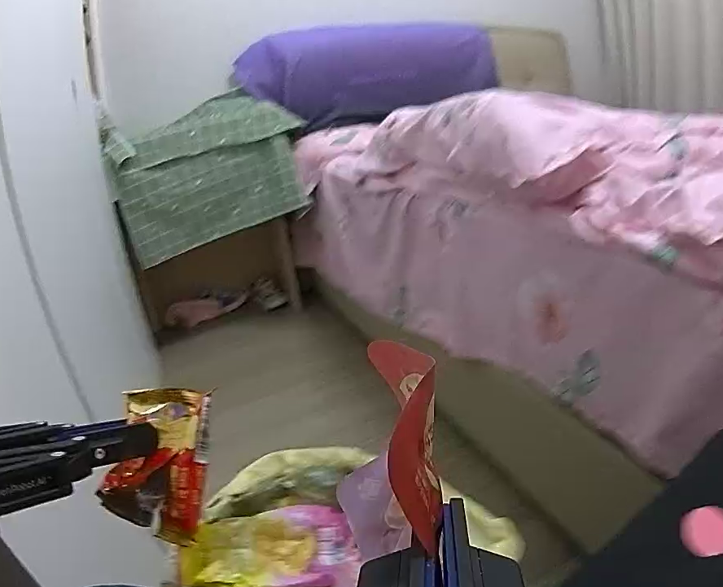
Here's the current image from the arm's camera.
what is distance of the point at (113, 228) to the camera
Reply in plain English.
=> 1.48 m or so.
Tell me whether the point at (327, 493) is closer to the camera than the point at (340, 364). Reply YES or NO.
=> YES.
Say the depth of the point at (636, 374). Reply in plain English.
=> Roughly 0.55 m.
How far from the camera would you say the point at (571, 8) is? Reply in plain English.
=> I'd estimate 2.33 m.
